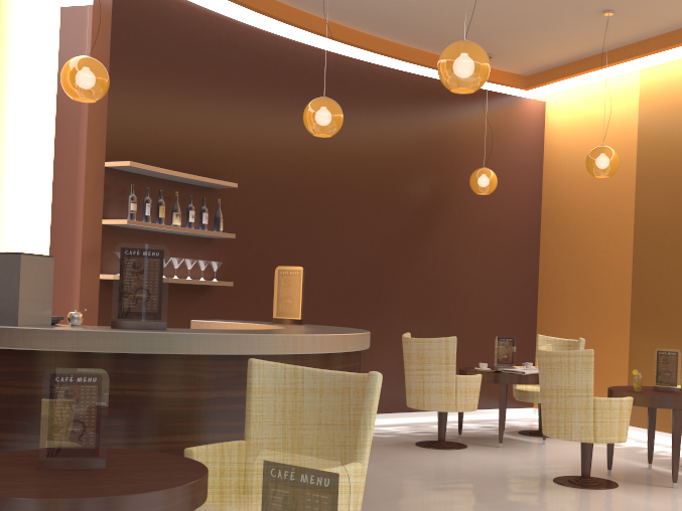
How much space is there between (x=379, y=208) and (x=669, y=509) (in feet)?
15.5

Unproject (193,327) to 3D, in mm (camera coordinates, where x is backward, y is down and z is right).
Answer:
(-6438, 516, -1046)

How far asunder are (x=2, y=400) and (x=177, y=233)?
369 cm

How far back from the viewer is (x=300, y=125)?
29.1ft

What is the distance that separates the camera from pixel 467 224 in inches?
399

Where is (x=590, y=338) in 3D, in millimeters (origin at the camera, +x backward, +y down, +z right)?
(-9759, 922, 2778)

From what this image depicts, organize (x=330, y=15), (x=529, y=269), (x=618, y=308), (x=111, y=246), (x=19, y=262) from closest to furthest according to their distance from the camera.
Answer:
(x=19, y=262) < (x=111, y=246) < (x=330, y=15) < (x=618, y=308) < (x=529, y=269)

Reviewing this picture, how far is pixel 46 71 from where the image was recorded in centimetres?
757

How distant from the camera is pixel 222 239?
321 inches

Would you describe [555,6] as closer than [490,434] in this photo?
Yes

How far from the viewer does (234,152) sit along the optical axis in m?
8.27

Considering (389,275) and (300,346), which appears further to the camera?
(389,275)

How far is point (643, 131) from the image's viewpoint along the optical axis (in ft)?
30.5

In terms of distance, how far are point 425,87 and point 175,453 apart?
6.55 m

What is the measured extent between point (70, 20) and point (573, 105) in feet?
18.1

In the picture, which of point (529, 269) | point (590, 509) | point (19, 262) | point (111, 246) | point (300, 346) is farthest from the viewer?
point (529, 269)

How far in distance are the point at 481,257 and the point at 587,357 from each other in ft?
13.5

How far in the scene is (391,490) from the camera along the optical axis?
6034 millimetres

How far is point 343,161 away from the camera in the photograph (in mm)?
9208

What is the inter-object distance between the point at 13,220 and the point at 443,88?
491cm

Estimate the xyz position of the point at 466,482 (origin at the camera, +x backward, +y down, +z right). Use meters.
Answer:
(-6.39, 1.65, 0.91)

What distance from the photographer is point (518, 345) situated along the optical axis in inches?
412
